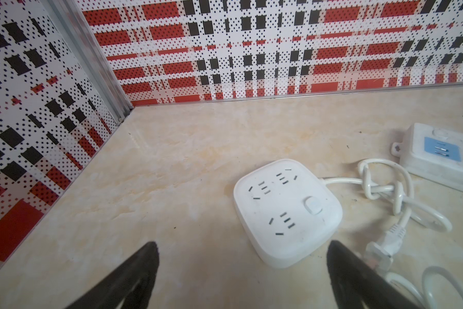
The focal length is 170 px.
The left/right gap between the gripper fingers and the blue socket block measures 258 millimeters to the right.
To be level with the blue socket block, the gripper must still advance 145 millimeters.
